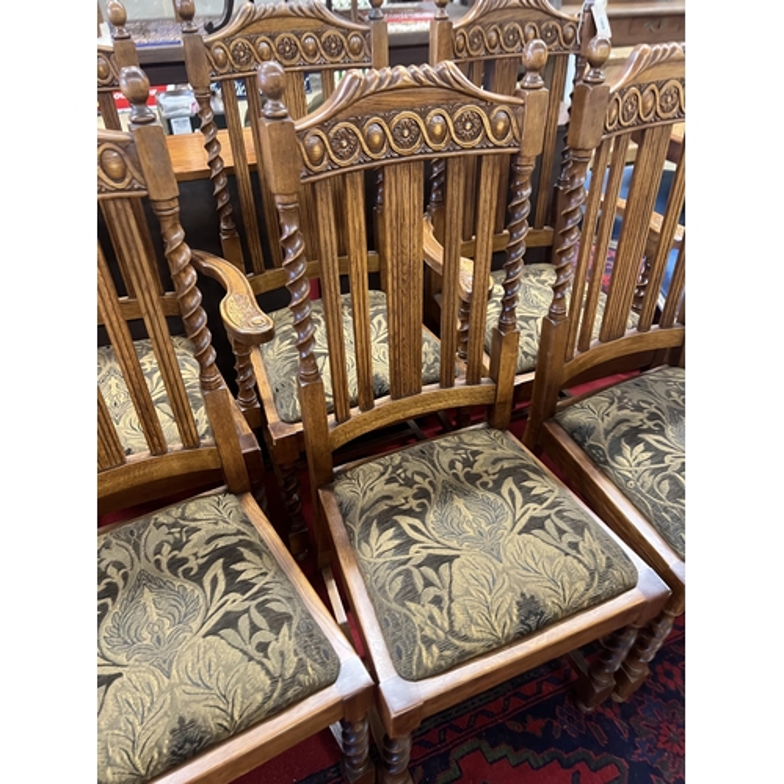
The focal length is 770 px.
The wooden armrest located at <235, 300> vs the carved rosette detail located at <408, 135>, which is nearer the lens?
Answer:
The carved rosette detail
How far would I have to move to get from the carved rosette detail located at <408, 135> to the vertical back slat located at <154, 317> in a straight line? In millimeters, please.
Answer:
473 mm
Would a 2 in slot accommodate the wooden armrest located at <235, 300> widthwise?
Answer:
Nope
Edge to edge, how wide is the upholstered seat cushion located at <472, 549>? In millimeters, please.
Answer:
394 mm
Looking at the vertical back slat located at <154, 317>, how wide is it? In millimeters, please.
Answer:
29 mm
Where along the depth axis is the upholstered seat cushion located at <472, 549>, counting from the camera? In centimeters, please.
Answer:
124.0 cm
